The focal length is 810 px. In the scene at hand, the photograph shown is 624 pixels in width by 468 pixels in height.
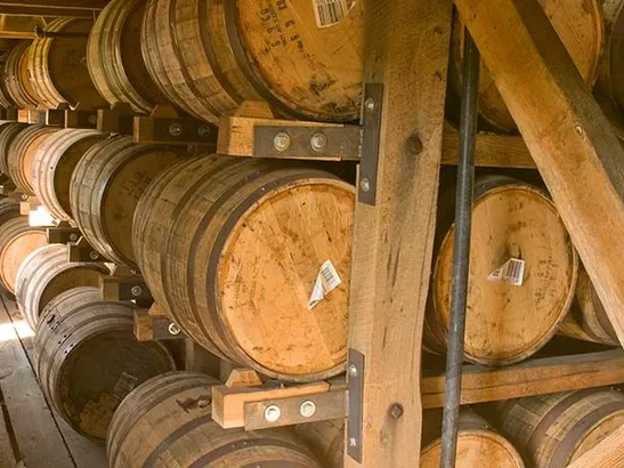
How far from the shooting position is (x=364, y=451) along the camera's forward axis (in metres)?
2.47

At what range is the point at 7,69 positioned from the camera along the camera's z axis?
8309 mm

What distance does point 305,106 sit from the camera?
2.37 metres

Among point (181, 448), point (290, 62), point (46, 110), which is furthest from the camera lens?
point (46, 110)

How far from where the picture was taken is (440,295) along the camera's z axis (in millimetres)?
2504

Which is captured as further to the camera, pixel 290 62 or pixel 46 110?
pixel 46 110

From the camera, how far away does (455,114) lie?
100 inches

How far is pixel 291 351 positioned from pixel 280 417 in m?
0.22

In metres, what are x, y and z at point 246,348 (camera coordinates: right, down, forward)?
(-0.19, 0.33, 2.31)

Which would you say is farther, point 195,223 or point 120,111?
point 120,111

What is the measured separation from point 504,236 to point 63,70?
4.02 meters

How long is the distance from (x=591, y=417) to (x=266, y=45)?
1.66m

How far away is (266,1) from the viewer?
2249 mm

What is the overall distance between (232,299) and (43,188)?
3280 millimetres

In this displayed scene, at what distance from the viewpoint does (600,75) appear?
2.72 meters

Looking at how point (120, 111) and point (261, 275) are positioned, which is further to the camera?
point (120, 111)

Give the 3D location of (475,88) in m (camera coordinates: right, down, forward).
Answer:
(0.45, -0.40, 2.30)

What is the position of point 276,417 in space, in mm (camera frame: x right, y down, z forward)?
(-107, 551, 2449)

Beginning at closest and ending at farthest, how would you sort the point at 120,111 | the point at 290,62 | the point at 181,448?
1. the point at 290,62
2. the point at 181,448
3. the point at 120,111

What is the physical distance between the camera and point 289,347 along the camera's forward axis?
2.38 meters

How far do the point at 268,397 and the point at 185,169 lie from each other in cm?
90

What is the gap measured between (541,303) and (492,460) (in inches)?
22.2

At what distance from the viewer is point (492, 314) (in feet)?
8.46
